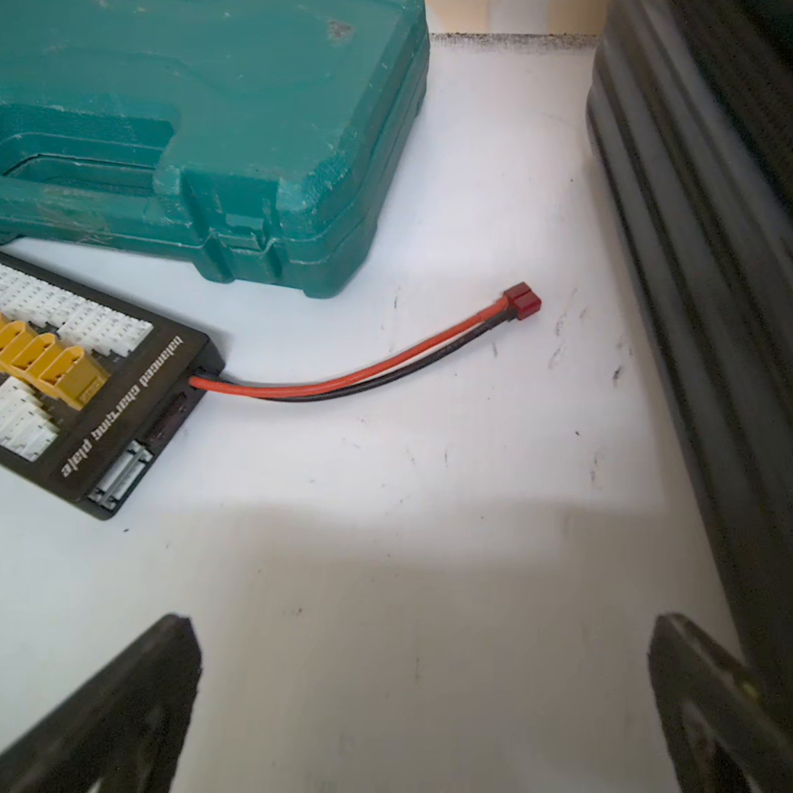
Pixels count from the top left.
shift to point the jaws at the teal tool case at pixel (119, 117) - left: 13cm, up: 9cm
pre-approach TCP alignment for the charging plate at pixel (11, 371) - left: 15cm, up: 1cm
TCP correction for the red-black lead at pixel (373, 371) - left: 2cm, up: 1cm
sensor-to-teal tool case at pixel (119, 117) distance - 20cm
